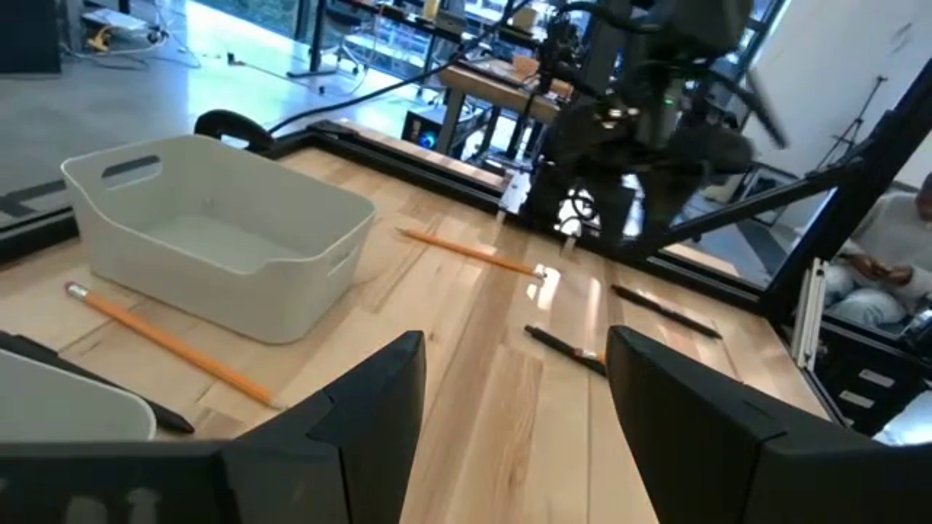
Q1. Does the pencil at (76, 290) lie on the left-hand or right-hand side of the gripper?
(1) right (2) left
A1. (2)

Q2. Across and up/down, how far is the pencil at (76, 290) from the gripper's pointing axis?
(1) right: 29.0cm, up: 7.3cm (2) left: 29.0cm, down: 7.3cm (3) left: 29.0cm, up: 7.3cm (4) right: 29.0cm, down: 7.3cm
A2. (2)

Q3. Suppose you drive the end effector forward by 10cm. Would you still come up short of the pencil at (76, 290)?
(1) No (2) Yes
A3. (2)

